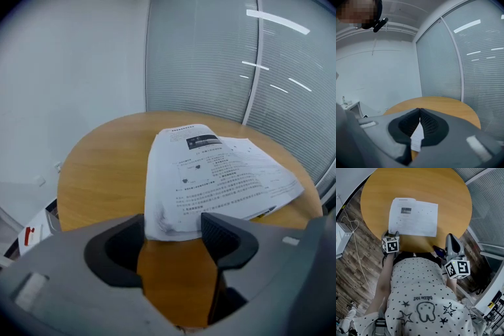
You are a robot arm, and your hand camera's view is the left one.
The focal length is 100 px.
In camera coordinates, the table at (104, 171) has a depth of 0.177 m.
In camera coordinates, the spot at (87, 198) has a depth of 0.129 m.
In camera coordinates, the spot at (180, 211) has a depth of 0.113 m.
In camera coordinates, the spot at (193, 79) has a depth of 0.686 m.
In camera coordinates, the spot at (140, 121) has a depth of 0.453 m.
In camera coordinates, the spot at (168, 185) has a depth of 0.144 m.
